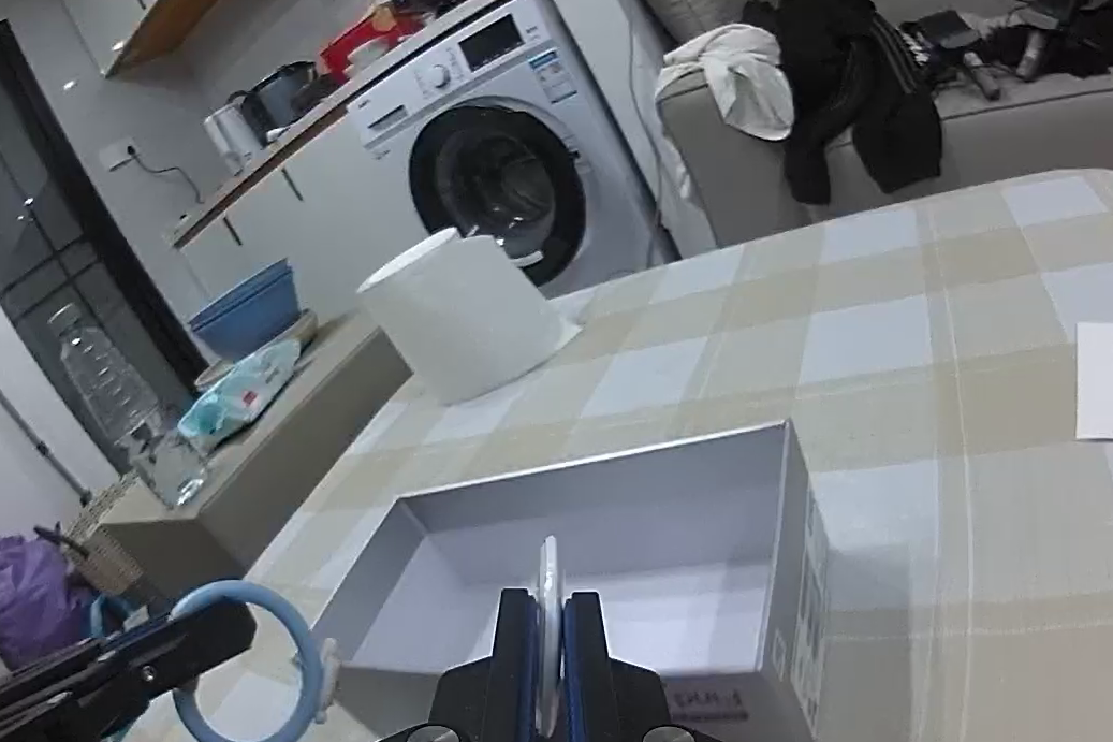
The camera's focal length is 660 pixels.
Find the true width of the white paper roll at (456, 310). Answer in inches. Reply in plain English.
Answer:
The white paper roll at (456, 310) is roughly 4.7 in across.
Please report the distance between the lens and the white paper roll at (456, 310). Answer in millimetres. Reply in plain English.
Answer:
The depth of the white paper roll at (456, 310) is 503 mm.
